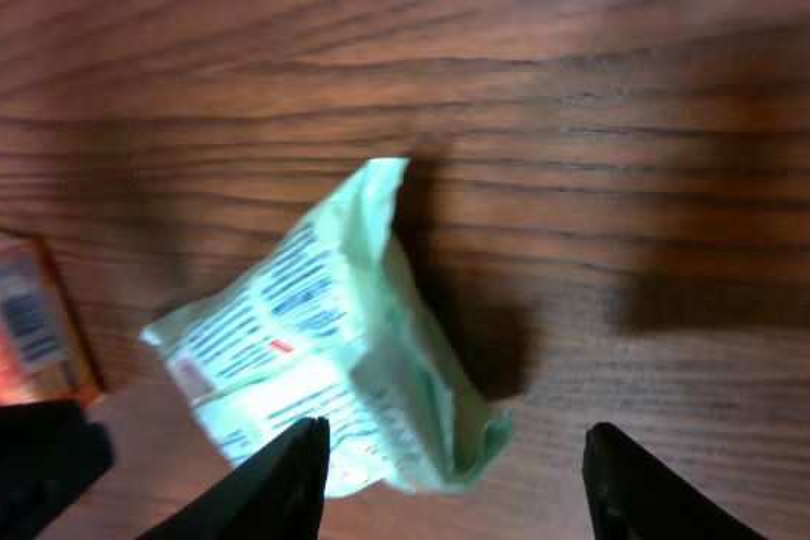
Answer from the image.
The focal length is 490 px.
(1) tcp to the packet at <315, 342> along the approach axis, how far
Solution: Close to 0.021 m.
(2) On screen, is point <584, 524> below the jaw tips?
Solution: Yes.
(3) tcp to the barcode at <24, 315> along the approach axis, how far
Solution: Close to 0.080 m.
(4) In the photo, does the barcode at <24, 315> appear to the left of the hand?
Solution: Yes
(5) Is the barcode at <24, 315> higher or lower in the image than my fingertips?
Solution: The barcode at <24, 315> is higher in the image.
